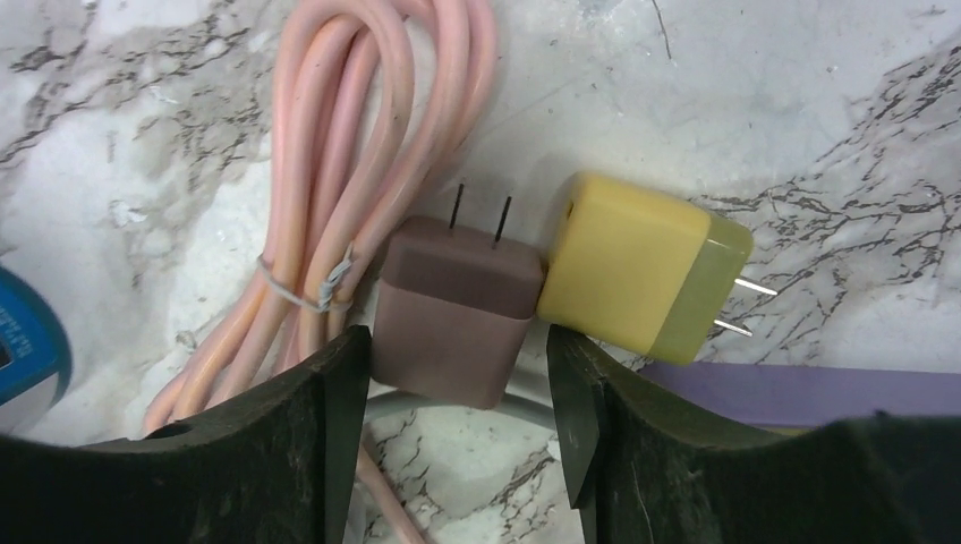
If you cut the photo in half but wanted to keep the purple power strip, which half would you throw away, left or right?
a. left b. right
a
Which of the image's two halves, left or right, should you print if you want the plug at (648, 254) in the print?
a. right b. left
a
Tapping the plug on its left edge sends it which way, toward the centre or away from the centre of the image?
a. toward the centre b. away from the centre
b
If you kept only the pixel columns with index below width / 2, would the purple power strip still be visible?
a. yes b. no
b
